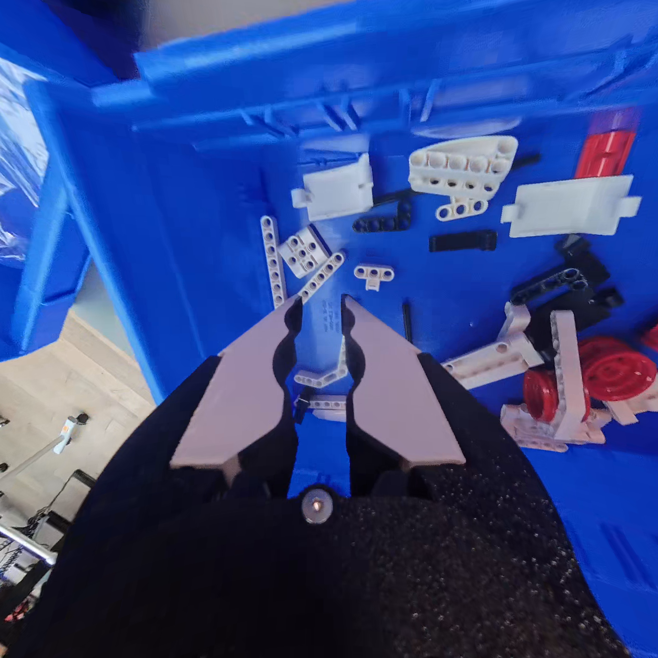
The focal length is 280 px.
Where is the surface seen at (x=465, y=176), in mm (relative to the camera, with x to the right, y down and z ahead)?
(58, -65, 117)

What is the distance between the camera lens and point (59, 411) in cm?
163.5

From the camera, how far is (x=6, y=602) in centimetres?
157.2

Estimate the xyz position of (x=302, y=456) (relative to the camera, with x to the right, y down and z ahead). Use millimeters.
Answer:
(-20, 95, 206)

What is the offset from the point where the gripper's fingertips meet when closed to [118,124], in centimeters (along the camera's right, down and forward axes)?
(-6.6, -5.0, -6.6)

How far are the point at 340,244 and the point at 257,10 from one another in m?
0.114

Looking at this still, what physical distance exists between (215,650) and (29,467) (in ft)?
10.454

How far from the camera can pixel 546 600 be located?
0.041 metres

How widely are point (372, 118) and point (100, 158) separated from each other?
0.284 feet

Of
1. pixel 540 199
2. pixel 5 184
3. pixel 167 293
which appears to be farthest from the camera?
pixel 5 184

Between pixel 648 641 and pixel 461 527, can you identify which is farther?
pixel 648 641

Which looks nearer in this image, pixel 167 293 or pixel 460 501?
pixel 460 501

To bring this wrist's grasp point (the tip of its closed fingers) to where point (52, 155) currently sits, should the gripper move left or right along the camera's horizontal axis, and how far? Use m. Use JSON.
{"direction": "left", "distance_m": 0.076}

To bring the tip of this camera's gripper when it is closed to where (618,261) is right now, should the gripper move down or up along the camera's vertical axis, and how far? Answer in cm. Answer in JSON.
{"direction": "up", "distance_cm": 2.0}

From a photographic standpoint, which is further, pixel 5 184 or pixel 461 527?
pixel 5 184

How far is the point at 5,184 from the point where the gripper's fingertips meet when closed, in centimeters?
20.9

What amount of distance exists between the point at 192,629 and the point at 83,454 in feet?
8.182

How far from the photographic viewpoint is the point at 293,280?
18.7 cm

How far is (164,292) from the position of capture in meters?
0.111

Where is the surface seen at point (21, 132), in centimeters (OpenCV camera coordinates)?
(-17.3, -11.0, 15.5)

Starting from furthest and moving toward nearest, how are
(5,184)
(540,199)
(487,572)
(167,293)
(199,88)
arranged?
(5,184) > (540,199) > (167,293) > (199,88) > (487,572)

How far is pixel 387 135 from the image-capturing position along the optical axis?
0.109 m

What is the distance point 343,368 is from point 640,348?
0.171 metres

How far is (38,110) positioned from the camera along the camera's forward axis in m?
0.070

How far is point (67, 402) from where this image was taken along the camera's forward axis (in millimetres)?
1572

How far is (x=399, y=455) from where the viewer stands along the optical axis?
0.213 feet

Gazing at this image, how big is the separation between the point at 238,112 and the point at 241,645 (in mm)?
117
